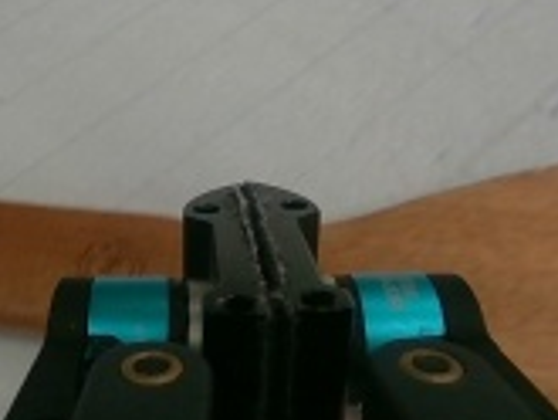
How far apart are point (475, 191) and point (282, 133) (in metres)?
0.039

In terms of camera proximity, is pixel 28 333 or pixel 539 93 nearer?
pixel 28 333

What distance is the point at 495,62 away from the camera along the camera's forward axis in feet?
0.541

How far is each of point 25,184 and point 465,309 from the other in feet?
0.314

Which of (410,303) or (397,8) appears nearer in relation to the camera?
(410,303)

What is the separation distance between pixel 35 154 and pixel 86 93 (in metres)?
0.019

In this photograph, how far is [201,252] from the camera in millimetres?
94

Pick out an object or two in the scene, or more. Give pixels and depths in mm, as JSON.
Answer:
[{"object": "wooden spatula", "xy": [536, 262], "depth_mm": 137}]

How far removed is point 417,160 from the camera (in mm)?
151

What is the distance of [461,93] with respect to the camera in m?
0.160

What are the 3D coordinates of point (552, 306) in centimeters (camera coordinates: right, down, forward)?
(4.6, 1.6, 13.2)

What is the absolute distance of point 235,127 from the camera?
0.505 feet

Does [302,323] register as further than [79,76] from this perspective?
No

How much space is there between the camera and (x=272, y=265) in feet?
0.275

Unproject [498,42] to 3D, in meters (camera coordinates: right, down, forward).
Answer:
(0.047, -0.036, 0.168)

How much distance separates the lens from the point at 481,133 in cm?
15.5

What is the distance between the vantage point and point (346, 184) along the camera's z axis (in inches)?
5.80
